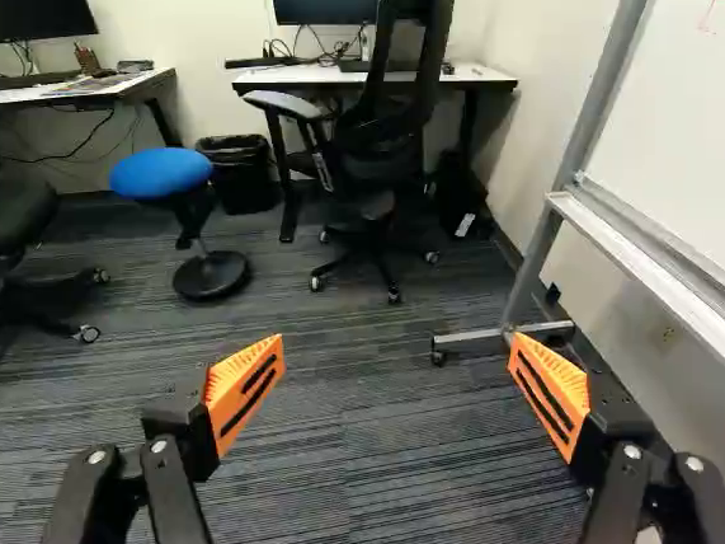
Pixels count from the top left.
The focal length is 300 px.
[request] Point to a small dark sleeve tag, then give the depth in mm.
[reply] I don't see the small dark sleeve tag anywhere in the frame.
[request] What's the depth of the spot at 85,263 in this frame? I need it in mm.
[reply] 1643 mm from the camera.
[request] Where in the image do you see the grey carpet, and how far from the camera (in mm)?
[reply] 379,465, 863 mm
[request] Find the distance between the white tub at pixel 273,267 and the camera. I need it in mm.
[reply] This image doesn't seem to have a white tub in it.
[request] Does this frame include the stool seat? Return a boolean.
[reply] true
[request] How long would a straight line from the spot at 538,331 to the spot at 146,371 be? I need it in mm.
[reply] That's roughly 1440 mm.
